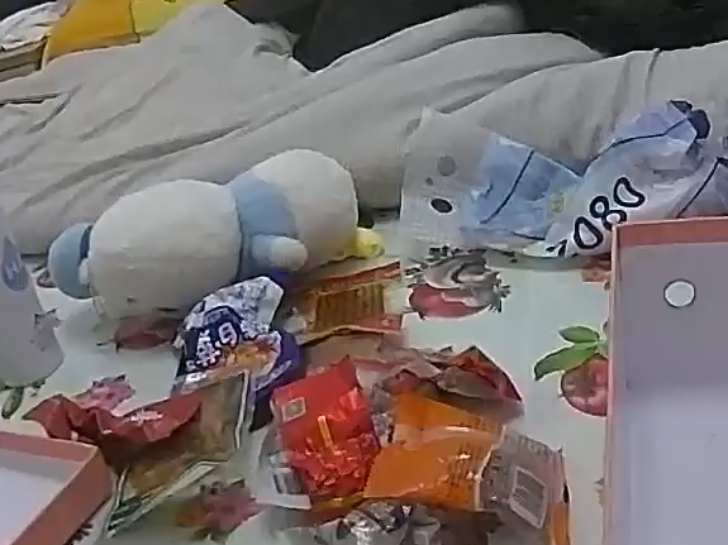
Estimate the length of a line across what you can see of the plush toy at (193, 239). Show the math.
Physical size ≈ 26.9 cm
Endpoints: (53, 282), (355, 191)
Size in the image = √((355 − 53)² + (282 − 191)²) = 315 px
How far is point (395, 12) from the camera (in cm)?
108.6
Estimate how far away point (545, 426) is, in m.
0.587
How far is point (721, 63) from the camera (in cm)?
86.3
